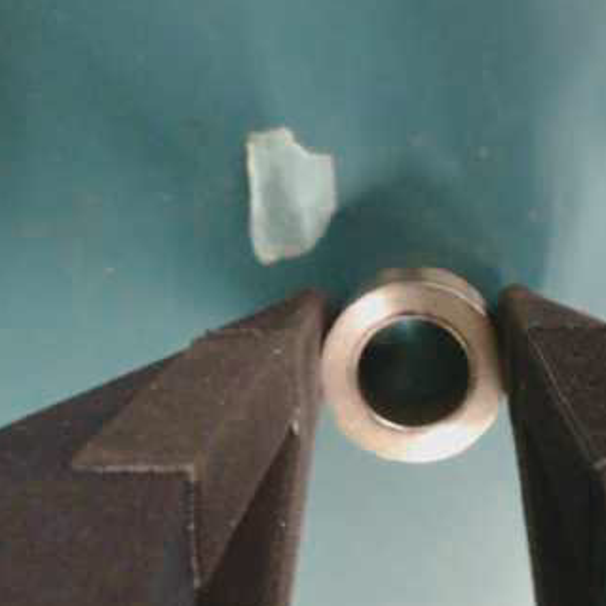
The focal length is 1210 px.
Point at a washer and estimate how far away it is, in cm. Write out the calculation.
Position in the image: (413, 363)
Opposite edges: (398, 271), (423, 463)
Apparent size = √((423 − 398)² + (463 − 271)²) = 194 px
True size ≈ 2.8 cm
Distance = focal length × true size ÷ apparent size = 1210 × 2.8 ÷ 194 = 17.5 cm
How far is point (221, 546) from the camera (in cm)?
11.3
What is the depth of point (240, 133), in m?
0.18
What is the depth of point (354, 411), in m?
0.17
